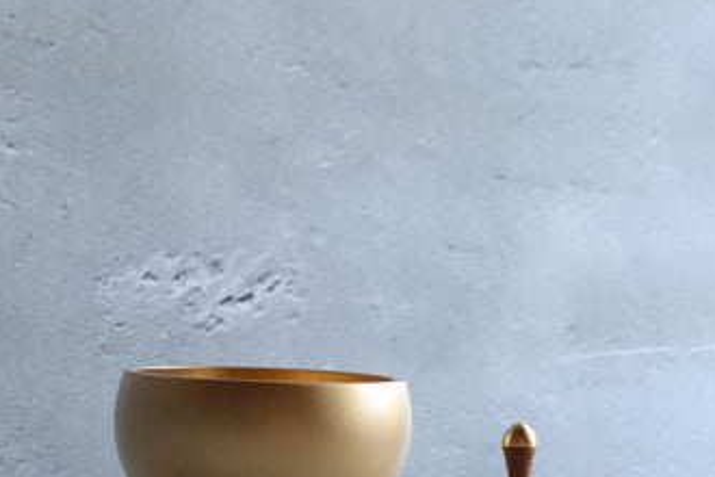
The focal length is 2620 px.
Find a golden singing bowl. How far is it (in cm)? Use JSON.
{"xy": [261, 449], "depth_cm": 49.3}
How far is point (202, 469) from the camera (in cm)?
49.7
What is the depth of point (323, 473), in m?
0.495
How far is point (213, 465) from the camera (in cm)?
49.6
